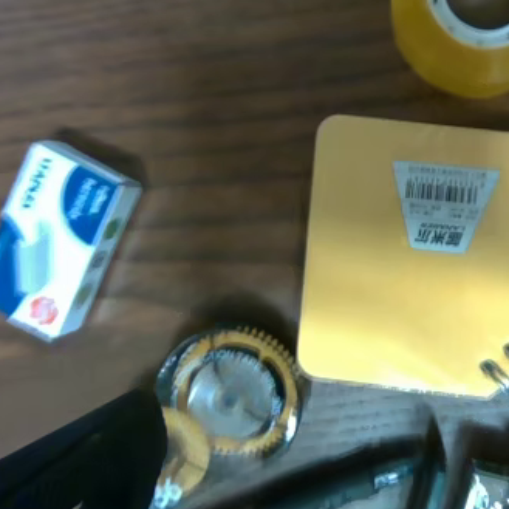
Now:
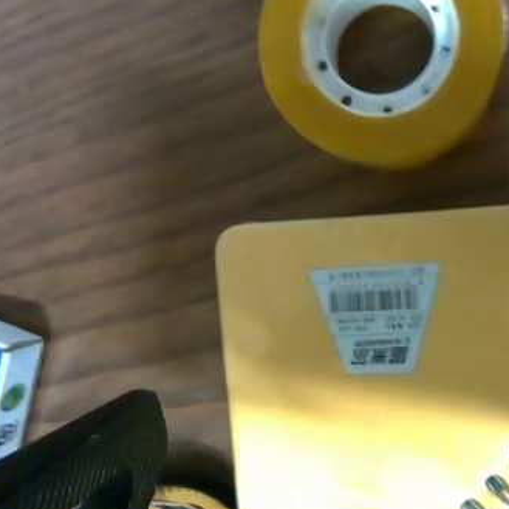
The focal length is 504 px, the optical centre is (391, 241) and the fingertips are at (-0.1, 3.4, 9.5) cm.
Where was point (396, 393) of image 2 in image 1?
[446, 268]
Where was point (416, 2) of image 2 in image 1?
out of view
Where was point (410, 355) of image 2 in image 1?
[463, 240]
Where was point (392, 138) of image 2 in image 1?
[480, 67]
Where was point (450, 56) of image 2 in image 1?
out of view
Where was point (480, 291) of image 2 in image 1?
out of view
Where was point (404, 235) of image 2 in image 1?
[476, 146]
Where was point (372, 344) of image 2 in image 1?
[434, 227]
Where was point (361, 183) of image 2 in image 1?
[437, 103]
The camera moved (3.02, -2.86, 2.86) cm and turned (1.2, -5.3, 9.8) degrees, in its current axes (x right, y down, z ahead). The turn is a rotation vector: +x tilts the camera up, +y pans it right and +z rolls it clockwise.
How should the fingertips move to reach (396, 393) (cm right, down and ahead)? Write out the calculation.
In image 1: (446, 268)
Lens distortion: small
Corrected for the turn = (446, 268) rotated by (-1.2, 5.3, -9.8) degrees = (498, 265)
Parallax in y = 265 − 393 = -128 px
Pixels from centre = 265 − 241 = 24 px
Depth = (focal length × move down − pixels from centre × move ahead) ÷ parallax = (504 × (-2.86) − 24 × 2.86) ÷ (-128) = (-1441.44 − 68.64) ÷ (-128) = -1510.08 ÷ (-128) = 11.8 cm
Right of the camera = (x − centre x) × depth ÷ focal length = (396 − 391) × 11.8 ÷ 504 = 0.1 cm
Down from the camera = (y − centre y) × depth ÷ focal length = (393 − 241) × 11.8 ÷ 504 = 3.6 cm
From the fingertips = (right, down, depth) − fingertips = (0.1, 3.6, 11.8) − (-0.1, 3.4, 9.5) = (0.2, 0.2, 2.3) cm
Is that point where the fingertips would close? no
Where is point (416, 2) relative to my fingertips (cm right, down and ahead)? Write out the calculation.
In image 1: out of view, so can't triangulate
Depth by eye ≈ 11.1 cm
Right of the camera = (x − centre x) × depth ÷ focal length = (416 − 391) × 11.1 ÷ 504 = 0.6 cm
Down from the camera = (y − centre y) × depth ÷ focal length = (2 − 241) × 11.1 ÷ 504 = -5.3 cm
From the fingertips = (right, down, depth) − fingertips = (0.6, -5.3, 11.1) − (-0.1, 3.4, 9.5) = (0.7, -8.7, 1.6) cm
Is that point where the fingertips would close? no
